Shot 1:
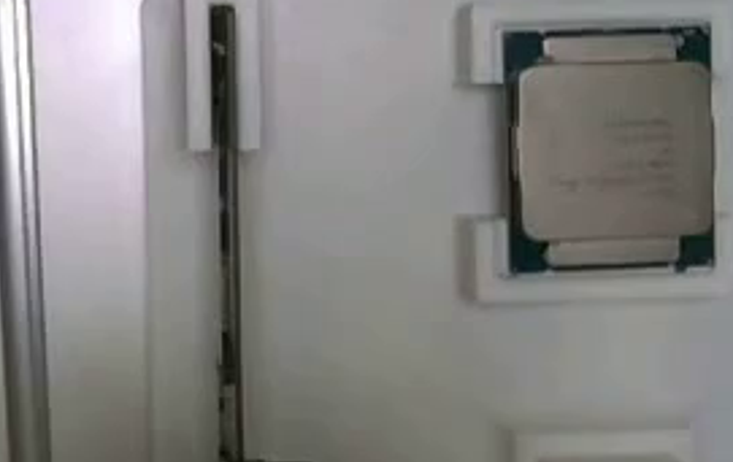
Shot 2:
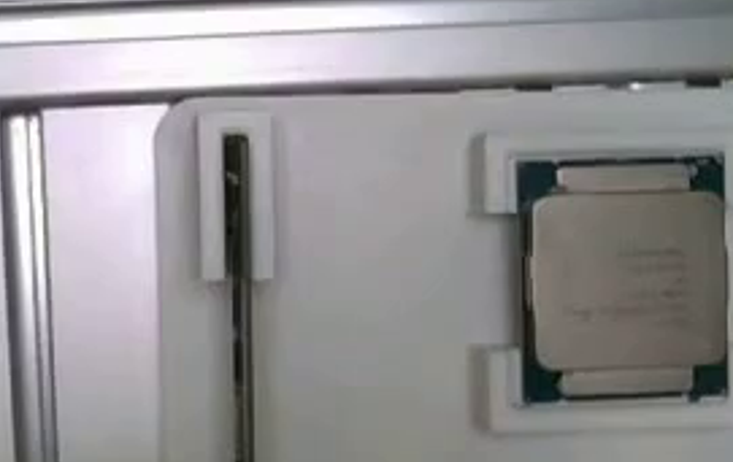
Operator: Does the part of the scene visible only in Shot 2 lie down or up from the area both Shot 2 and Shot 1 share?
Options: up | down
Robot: up
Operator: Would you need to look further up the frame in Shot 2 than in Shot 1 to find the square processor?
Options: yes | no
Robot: no
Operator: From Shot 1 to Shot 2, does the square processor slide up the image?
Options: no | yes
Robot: no
